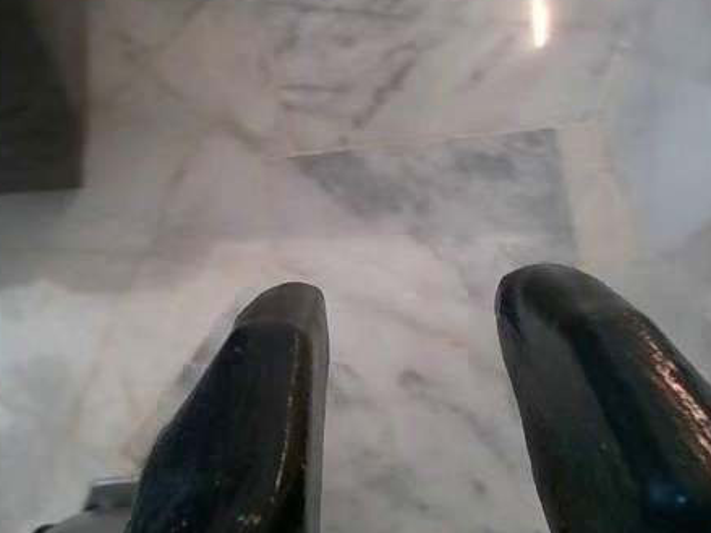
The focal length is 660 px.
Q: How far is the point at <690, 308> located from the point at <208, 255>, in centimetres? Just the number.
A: 51.7
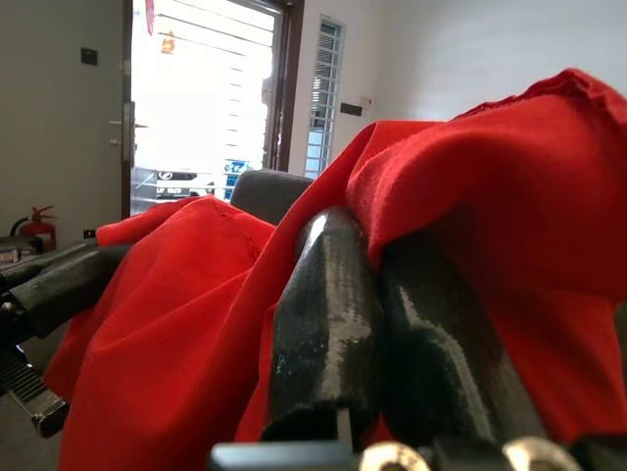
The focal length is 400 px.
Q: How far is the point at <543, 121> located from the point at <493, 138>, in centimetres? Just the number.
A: 0.9
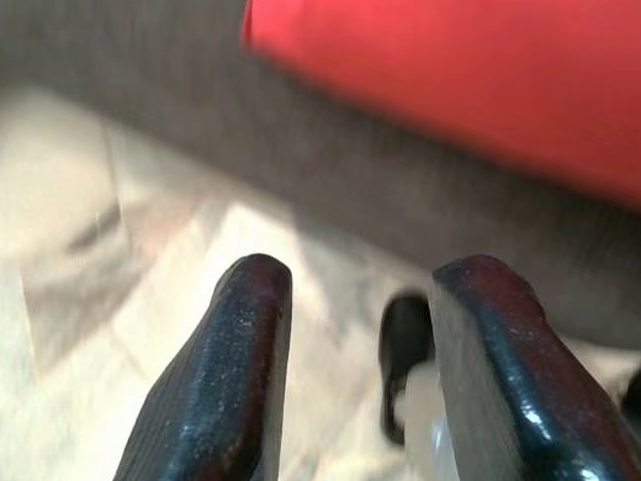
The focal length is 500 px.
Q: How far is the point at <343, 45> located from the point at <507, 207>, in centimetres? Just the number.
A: 11.8
